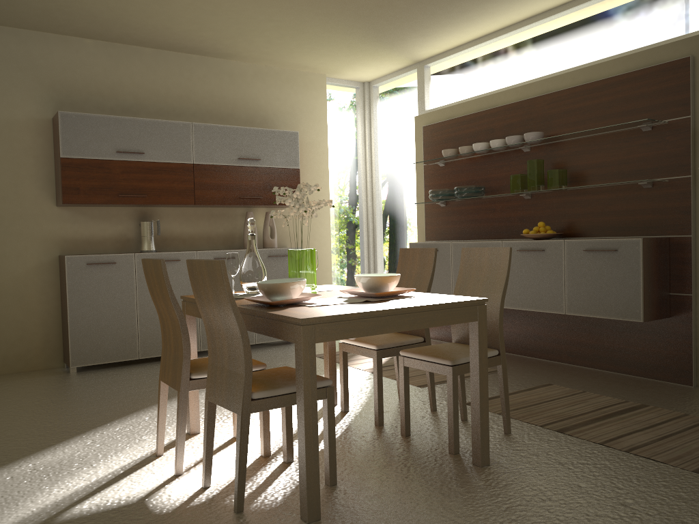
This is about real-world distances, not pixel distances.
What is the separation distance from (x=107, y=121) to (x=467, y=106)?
131 inches

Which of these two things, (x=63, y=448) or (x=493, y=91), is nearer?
(x=63, y=448)

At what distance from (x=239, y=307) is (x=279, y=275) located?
3.55 meters

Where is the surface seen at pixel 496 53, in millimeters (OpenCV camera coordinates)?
(1386, -1964, 5702)

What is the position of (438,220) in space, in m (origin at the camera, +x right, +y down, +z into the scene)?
(0.92, -0.43, 6.24)

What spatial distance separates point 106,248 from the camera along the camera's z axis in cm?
567

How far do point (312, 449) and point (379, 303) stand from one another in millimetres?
736

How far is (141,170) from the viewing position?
5.51 metres

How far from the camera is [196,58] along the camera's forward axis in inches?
241

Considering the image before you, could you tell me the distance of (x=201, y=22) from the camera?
5224 millimetres

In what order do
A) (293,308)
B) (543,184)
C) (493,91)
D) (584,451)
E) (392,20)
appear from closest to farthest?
(293,308)
(584,451)
(543,184)
(392,20)
(493,91)

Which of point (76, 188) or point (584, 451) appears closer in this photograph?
point (584, 451)

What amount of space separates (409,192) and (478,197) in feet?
5.04

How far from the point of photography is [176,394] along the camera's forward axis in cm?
437

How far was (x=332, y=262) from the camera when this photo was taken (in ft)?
23.6

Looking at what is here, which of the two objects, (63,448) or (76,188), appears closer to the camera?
(63,448)

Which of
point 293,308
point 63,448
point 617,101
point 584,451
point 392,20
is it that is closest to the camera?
point 293,308

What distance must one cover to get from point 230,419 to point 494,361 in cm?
164

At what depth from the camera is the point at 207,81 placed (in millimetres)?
6190

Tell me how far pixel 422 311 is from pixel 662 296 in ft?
8.05

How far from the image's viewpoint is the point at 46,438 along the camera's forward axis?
3.45 meters

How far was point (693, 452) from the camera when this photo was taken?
2940 mm

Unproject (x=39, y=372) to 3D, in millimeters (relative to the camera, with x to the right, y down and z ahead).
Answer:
(-2721, 967, 5309)
